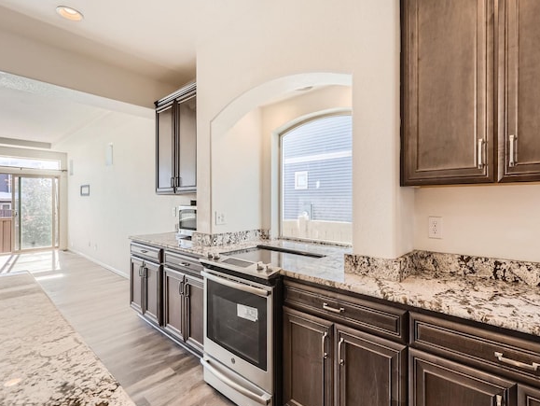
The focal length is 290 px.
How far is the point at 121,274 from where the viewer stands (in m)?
5.31

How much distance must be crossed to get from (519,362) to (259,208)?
8.07 ft

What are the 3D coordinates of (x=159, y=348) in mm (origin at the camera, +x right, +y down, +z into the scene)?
(-1048, 1390, 2801)

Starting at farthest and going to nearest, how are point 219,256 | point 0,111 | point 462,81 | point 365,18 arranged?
point 0,111 > point 219,256 > point 365,18 > point 462,81

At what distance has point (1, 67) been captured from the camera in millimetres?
2467

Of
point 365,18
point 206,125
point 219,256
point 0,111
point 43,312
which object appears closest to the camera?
point 43,312

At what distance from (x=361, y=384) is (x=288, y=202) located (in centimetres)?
195

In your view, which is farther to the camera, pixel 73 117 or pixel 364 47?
pixel 73 117

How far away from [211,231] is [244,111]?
1.15 m

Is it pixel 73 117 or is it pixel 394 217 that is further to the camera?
pixel 73 117

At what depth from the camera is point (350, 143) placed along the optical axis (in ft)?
8.61

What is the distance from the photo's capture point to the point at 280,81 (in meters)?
2.15

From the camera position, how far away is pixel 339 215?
2712 mm

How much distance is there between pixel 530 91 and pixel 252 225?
2425 mm

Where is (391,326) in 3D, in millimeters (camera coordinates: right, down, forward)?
(576, 583, 1350)

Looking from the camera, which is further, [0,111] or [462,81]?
[0,111]

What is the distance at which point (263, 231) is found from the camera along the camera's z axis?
321 centimetres

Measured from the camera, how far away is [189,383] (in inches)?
89.3

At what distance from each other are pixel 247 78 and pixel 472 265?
2040 millimetres

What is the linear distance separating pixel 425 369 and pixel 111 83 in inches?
143

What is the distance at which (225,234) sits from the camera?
283cm

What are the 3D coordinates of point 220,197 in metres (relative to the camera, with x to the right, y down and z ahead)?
(-0.47, -0.05, 2.77)

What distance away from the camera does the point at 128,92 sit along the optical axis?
326 centimetres
